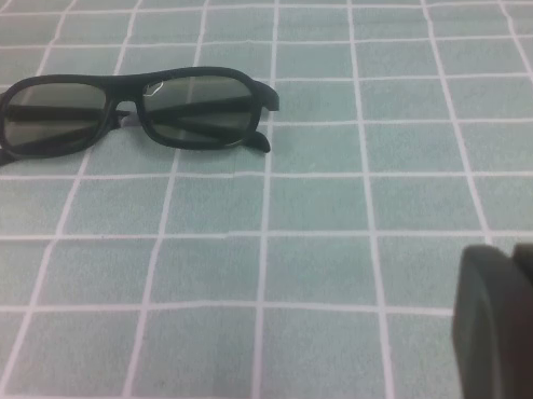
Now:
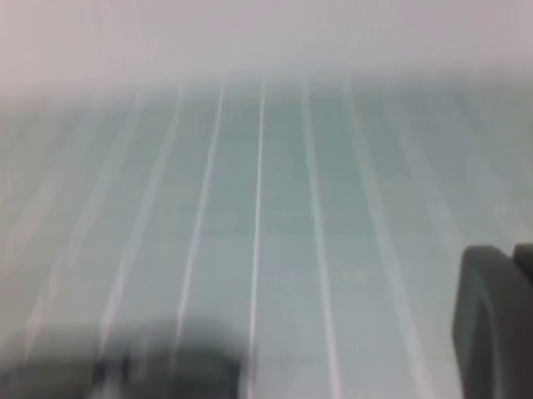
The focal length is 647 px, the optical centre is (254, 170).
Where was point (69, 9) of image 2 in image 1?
out of view
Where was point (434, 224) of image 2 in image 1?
[473, 10]
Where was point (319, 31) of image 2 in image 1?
out of view
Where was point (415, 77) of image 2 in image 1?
out of view
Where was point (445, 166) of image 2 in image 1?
out of view
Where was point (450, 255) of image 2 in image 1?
[488, 41]
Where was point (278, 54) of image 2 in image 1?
out of view
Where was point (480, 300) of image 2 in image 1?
on the gripper
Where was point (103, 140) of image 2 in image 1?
out of view
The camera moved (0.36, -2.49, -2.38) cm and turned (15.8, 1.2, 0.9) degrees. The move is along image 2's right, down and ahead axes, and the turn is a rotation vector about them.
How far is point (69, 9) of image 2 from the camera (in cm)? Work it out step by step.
In image 1: out of view, so can't triangulate
Estimated depth ≈ 72.6 cm
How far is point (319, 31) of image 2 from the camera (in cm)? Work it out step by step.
In image 1: out of view, so can't triangulate
Estimated depth ≈ 73.3 cm
